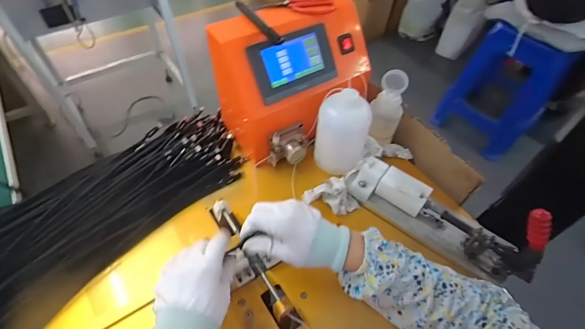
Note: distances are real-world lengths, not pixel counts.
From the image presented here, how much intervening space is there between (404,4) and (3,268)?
2.228m

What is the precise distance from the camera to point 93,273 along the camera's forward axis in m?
0.432

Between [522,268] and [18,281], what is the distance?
646mm

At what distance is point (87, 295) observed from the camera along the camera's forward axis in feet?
1.362

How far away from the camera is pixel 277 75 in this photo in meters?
0.481

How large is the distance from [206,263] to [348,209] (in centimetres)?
24.7

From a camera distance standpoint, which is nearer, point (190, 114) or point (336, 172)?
point (336, 172)

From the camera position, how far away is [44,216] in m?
0.441

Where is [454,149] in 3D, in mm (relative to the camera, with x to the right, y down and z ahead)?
(834, -74, 1660)

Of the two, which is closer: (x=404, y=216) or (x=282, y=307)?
(x=282, y=307)

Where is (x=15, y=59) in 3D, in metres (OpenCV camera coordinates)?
(-1.135, -0.431, 1.346)

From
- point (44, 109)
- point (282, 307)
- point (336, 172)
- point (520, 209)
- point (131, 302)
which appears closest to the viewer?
point (282, 307)

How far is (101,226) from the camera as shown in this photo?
1.483 ft

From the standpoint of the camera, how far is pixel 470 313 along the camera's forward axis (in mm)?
349

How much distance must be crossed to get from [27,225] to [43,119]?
139.5 centimetres

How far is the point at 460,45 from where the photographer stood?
76.42 inches

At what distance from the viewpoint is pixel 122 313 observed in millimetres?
412

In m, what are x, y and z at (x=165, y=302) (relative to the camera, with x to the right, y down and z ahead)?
(-0.125, 0.136, 0.318)

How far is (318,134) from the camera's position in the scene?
1.696 ft

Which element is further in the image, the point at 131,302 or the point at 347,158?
the point at 347,158

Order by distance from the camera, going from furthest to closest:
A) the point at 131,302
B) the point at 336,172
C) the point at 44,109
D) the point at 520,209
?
the point at 44,109 → the point at 520,209 → the point at 336,172 → the point at 131,302

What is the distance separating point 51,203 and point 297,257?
355 mm

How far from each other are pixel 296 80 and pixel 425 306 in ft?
1.146
